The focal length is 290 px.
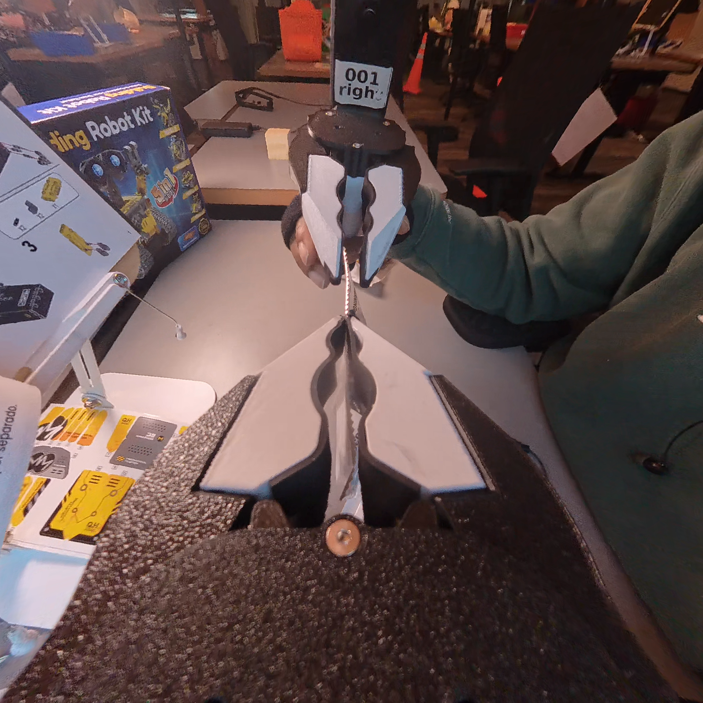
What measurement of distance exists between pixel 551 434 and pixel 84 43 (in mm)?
3439

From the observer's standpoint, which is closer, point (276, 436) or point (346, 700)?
point (346, 700)

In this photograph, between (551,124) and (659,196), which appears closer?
(659,196)

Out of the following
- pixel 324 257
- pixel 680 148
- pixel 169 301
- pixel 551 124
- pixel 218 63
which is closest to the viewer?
pixel 324 257

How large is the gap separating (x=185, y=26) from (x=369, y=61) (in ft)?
16.953

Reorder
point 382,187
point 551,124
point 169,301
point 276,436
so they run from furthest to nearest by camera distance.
point 551,124 > point 169,301 > point 382,187 > point 276,436

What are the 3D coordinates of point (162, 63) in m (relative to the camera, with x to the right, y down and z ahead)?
(-1.940, -2.954, 3.026)

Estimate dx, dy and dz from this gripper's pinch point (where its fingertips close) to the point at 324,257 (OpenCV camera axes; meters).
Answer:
(-0.016, -0.040, 0.018)

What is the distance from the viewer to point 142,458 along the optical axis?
29.9 cm

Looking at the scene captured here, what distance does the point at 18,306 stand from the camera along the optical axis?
18.3 cm

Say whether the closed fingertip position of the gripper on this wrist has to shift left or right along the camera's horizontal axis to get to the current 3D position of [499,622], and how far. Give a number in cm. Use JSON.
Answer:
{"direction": "right", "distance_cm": 2.1}

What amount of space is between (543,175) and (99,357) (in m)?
3.630

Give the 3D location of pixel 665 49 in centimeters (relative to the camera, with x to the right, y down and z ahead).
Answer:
(300.6, -289.3, 282.7)

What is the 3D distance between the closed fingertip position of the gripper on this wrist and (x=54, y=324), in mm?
203

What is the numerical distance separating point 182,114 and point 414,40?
18.688ft

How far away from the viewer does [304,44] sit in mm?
2307

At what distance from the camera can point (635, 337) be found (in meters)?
0.271

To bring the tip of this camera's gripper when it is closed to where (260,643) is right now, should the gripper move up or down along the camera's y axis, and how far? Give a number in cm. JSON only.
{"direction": "down", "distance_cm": 5.5}

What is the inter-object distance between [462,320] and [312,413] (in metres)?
0.396

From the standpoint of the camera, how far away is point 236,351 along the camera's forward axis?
0.407 m

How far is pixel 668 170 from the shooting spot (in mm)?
270

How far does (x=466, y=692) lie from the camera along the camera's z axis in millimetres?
37

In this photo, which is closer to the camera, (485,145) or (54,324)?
(54,324)

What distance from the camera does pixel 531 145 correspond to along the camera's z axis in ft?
3.299

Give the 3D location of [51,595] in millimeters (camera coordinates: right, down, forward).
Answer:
(-237, 192, 233)

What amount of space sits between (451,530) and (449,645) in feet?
0.064

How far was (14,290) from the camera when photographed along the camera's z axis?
18.3 centimetres
